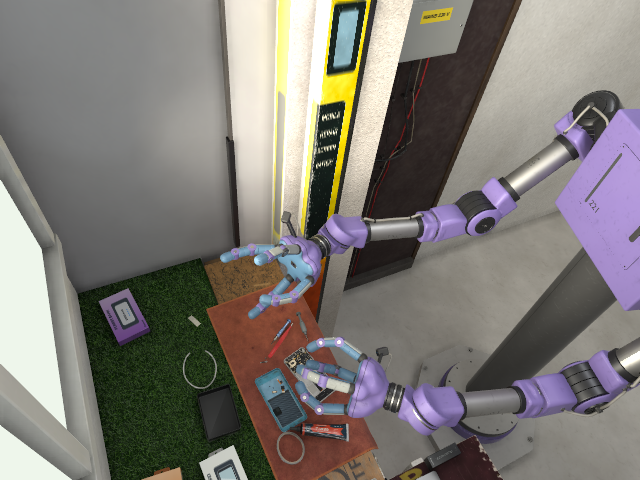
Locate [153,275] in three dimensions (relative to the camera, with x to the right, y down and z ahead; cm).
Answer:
(-50.6, 10.8, 143.7)

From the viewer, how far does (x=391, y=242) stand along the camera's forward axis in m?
2.27

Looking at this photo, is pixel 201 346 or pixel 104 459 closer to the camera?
pixel 104 459

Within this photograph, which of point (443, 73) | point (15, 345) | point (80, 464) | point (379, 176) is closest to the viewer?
point (15, 345)

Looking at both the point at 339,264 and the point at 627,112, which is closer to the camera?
the point at 627,112

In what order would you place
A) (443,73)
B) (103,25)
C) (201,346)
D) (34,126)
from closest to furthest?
(103,25) → (34,126) → (201,346) → (443,73)

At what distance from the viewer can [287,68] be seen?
104.0 centimetres

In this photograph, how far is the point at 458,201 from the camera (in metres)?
1.30

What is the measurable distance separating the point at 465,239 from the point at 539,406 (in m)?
1.65

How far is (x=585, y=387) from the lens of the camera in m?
1.05

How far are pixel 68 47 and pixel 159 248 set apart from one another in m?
0.64

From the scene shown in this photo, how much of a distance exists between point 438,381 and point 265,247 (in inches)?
50.41

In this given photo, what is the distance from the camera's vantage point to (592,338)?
2323 mm

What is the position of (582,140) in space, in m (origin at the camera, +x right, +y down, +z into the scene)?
(0.642, -0.243, 1.155)

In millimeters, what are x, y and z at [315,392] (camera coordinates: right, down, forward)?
(-12, 403, 1248)

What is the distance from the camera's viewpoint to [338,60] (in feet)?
3.33

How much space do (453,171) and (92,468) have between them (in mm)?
1710

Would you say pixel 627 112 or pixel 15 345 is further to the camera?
pixel 627 112

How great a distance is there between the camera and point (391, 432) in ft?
6.38

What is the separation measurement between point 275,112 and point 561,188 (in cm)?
209.0

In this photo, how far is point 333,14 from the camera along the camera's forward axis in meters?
0.93

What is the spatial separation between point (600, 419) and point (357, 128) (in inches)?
69.97

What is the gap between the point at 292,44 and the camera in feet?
3.25
